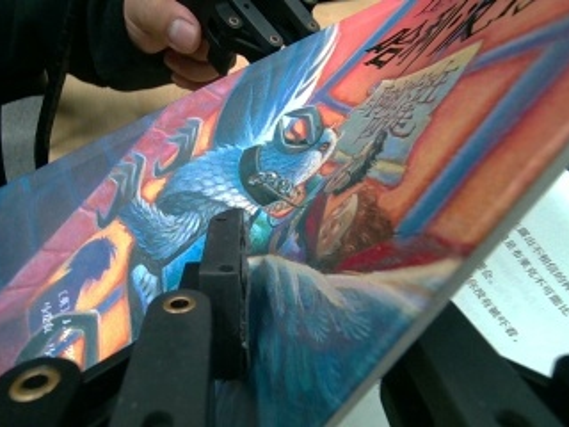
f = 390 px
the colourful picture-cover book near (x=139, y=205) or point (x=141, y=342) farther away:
the colourful picture-cover book near (x=139, y=205)
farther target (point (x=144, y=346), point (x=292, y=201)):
point (x=292, y=201)
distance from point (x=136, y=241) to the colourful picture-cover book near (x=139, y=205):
2.0 centimeters
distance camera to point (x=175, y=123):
17.3 centimeters
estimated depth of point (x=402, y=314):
5.9 centimeters
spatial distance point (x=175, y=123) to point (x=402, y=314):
14.3 centimeters
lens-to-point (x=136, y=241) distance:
14.3 centimeters
